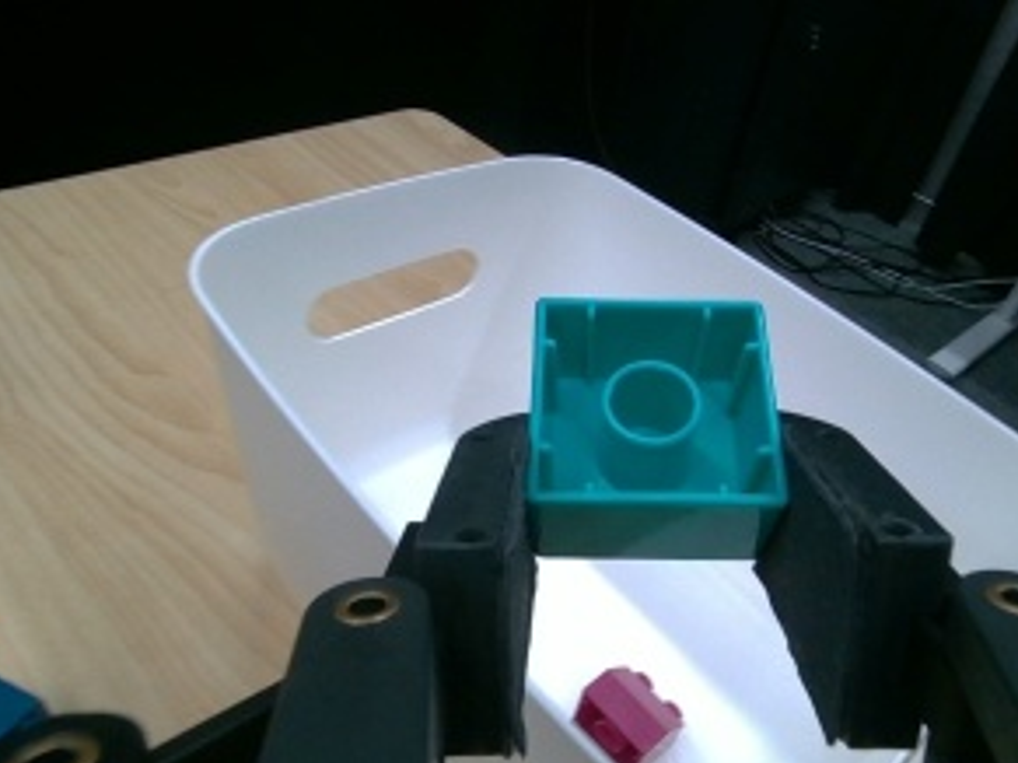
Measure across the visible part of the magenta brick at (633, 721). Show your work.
Actual size ≈ 3.4 cm
Edges: (592, 680), (662, 750)
Size in the image = √((662 − 592)² + (750 − 680)²) = 99 px
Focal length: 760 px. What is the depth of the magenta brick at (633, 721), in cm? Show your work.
Distance = focal length × actual size ÷ size in the image = 760 × 3.4 ÷ 99 = 26.1 cm
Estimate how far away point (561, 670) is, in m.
0.316
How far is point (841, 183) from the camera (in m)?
2.168
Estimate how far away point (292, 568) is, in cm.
28.9
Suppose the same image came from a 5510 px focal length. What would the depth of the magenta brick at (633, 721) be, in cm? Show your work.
Distance = focal length × actual size ÷ size in the image = 5510 × 3.4 ÷ 99 = 189.2 cm
